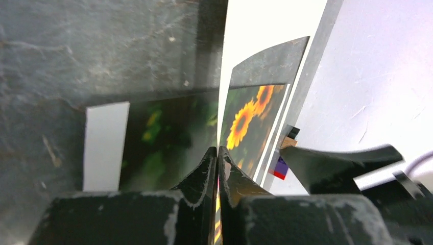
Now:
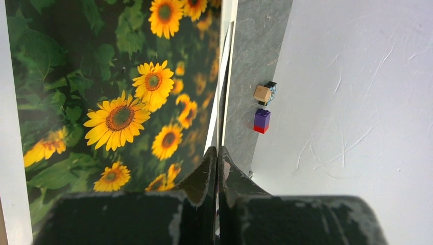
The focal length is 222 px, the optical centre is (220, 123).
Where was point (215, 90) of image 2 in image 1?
[258, 164]
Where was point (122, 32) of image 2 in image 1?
hidden
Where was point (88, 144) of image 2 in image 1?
out of view
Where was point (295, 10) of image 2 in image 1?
[324, 56]
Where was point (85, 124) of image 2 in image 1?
out of view
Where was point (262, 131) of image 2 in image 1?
[283, 177]
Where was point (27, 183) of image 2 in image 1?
out of view
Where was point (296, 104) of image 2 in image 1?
[317, 149]
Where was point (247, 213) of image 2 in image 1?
on the gripper
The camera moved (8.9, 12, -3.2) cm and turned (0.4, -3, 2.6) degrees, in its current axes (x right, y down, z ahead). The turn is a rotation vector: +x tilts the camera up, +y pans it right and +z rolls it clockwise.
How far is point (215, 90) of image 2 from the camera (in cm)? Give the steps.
Match in image 1: (258, 164)
Lens distortion: small
Without the rotation = (258, 164) rotated by (-0.4, 3, -2.6) degrees = (272, 164)
Disparity in y = 164 - 90 = 74 px
Pixels from centre = 164 - 123 = 41 px
Depth = (focal length · move down - pixels from centre · move ahead) / disparity = (222 · 12 - 41 · (-3.2)) / 74 = (2664 - (-131.2)) / 74 = 2795.2 / 74 = 37.8 cm
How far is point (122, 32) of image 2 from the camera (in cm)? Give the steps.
Match in image 1: hidden, so can't triangulate
Depth by eye ≈ 20.4 cm
